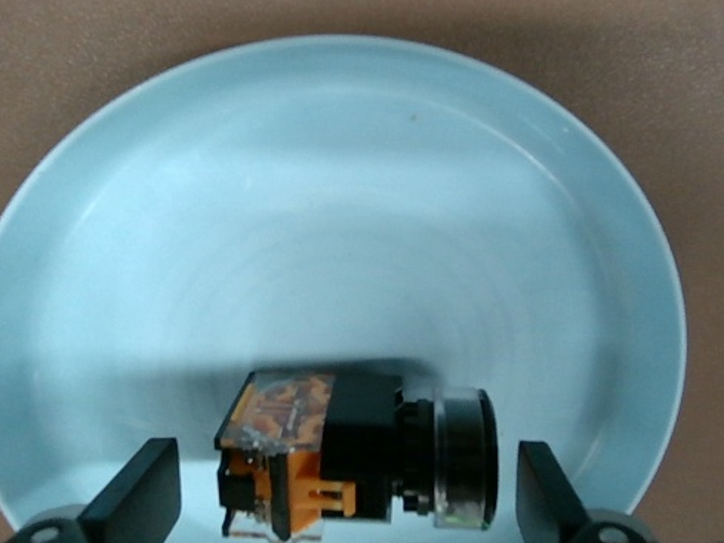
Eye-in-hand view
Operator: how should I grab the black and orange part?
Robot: Close gently on its solid black body and avoid squeezing the clear plastic cover.
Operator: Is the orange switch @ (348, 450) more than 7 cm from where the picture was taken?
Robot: Yes
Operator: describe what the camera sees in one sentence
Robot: A black and orange switch-like part with a clear cover lies on a pale blue plate on a brown surface, with two dark gripper fingers at the bottom edge.
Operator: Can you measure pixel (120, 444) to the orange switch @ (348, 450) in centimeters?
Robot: 7.3 cm
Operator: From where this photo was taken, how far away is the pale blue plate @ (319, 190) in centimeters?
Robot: 14.7 cm
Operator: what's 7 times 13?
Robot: 91
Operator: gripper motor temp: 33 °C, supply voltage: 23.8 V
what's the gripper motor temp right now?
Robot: 33 °C
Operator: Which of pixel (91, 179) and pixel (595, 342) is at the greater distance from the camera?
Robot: Pixel (595, 342)
